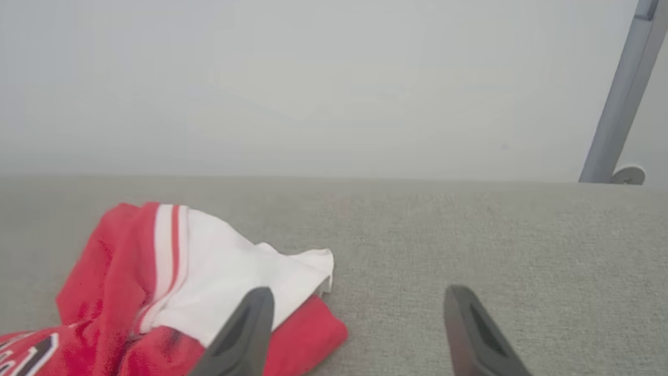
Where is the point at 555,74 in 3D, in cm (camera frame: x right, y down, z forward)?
(25.0, -12.8, 47.6)

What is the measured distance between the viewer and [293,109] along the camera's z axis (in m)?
0.53

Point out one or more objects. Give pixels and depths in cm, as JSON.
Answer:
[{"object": "slanted grey metal post", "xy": [636, 48], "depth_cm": 45.7}, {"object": "garment", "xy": [87, 373], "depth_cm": 17.3}]

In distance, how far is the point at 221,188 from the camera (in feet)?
1.30

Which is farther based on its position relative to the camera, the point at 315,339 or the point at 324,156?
the point at 324,156

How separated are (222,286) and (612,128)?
0.51 metres

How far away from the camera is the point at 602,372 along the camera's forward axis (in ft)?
0.69

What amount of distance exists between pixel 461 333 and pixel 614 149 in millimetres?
547

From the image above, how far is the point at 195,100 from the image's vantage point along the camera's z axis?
0.53 metres

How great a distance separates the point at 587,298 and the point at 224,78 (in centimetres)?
43.6

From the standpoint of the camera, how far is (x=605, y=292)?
0.26m

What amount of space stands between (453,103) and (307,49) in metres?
0.18

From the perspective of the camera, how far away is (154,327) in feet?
0.63

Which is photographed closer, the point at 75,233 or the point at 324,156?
the point at 75,233

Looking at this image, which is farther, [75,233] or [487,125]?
[487,125]

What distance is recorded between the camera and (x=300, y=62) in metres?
0.49

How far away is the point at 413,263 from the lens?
0.29m

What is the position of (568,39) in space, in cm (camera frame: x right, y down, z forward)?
(25.3, -16.0, 45.6)
